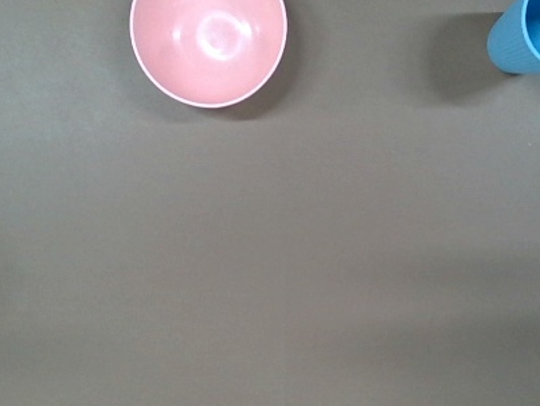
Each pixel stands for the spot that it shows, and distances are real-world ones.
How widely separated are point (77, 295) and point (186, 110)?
221mm

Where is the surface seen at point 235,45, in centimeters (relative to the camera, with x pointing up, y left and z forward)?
(14.6, 3.2, 49.3)

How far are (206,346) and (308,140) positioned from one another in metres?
0.236

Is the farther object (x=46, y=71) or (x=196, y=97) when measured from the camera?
(x=46, y=71)

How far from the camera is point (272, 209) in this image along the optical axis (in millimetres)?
521

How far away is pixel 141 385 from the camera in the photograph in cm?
54.3

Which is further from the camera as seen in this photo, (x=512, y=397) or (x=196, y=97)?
(x=512, y=397)

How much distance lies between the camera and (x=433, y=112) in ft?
1.662

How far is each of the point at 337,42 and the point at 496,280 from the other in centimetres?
28.4

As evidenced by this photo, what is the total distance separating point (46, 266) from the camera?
0.536 meters

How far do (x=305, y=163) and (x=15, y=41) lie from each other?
307 millimetres

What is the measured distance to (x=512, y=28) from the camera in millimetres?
425

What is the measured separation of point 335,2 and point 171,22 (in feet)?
0.507

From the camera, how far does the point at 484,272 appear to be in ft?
1.702

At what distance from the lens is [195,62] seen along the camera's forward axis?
0.494 m

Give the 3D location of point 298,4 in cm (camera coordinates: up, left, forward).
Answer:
(18.7, -2.7, 50.2)

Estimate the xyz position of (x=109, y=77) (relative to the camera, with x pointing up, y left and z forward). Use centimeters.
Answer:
(12.2, 15.6, 51.5)

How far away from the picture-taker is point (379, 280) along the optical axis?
20.60 inches

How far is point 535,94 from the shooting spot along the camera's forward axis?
501mm

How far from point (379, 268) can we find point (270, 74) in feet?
0.713

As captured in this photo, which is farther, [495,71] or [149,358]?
[149,358]
